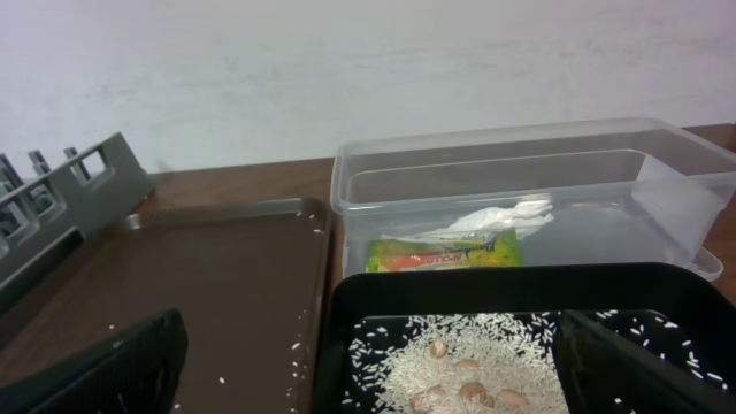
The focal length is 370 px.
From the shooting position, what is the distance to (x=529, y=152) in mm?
389

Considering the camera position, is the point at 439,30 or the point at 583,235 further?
the point at 439,30

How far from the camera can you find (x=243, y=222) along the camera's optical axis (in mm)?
469

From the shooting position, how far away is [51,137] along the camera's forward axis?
0.613m

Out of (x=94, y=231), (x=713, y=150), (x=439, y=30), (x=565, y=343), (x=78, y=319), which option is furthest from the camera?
(x=439, y=30)

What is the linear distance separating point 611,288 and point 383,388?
0.619 ft

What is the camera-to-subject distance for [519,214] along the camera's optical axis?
0.294 metres

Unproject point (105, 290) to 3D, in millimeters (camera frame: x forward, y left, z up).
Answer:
(378, 265, -87)

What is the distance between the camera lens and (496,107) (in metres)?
0.563

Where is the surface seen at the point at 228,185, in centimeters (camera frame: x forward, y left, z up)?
(56.4, 20.6, 3.0)

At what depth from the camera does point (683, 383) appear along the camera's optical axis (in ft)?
0.200

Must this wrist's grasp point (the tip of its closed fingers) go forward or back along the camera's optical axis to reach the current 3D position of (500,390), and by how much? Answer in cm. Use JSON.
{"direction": "forward", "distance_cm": 15.0}

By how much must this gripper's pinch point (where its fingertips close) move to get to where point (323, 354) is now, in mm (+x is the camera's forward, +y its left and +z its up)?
(158, 28, -67)

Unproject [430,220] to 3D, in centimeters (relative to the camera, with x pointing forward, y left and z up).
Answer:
(29.1, -5.2, -1.2)

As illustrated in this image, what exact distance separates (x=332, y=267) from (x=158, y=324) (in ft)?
0.959

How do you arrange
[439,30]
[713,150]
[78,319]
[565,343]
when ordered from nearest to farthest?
[565,343] < [713,150] < [78,319] < [439,30]

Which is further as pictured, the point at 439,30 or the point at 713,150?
the point at 439,30

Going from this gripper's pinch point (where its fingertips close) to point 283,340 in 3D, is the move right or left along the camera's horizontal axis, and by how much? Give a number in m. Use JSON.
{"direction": "left", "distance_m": 0.065}

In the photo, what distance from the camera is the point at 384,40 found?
0.524 metres

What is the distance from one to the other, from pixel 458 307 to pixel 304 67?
40.8cm

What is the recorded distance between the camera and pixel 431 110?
1.869ft

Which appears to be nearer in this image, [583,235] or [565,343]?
[565,343]

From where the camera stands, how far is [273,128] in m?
0.592

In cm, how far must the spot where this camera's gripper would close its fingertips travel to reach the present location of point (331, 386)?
18.2

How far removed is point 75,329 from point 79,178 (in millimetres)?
207

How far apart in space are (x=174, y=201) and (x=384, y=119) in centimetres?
33.5

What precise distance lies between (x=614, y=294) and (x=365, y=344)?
197mm
